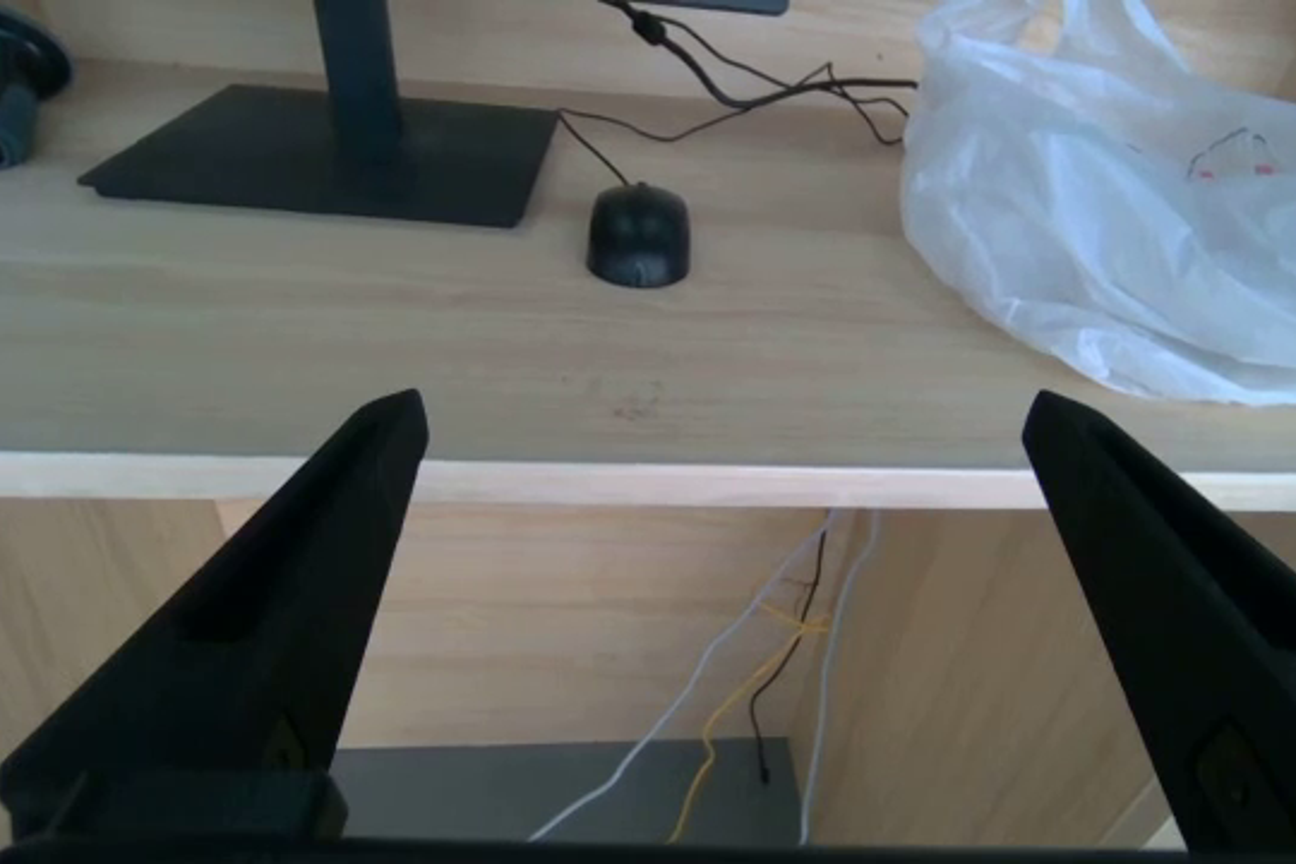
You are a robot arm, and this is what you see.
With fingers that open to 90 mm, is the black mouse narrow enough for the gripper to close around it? Yes
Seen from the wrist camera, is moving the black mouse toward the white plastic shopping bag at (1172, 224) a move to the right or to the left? Right
